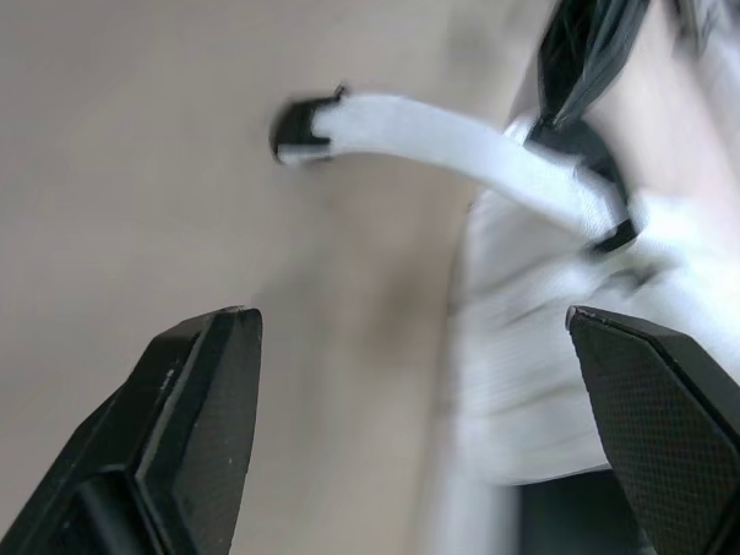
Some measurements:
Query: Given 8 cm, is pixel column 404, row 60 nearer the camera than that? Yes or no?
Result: no
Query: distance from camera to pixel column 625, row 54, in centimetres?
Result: It's 16.3 cm away.
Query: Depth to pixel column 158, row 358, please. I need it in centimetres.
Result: Estimated at 6.8 cm.
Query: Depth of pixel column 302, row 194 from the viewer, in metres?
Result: Somewhere near 0.139 m.
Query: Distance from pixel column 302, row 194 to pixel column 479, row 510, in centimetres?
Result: Approximately 11.8 cm.
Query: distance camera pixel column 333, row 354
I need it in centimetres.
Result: Estimated at 13.5 cm.
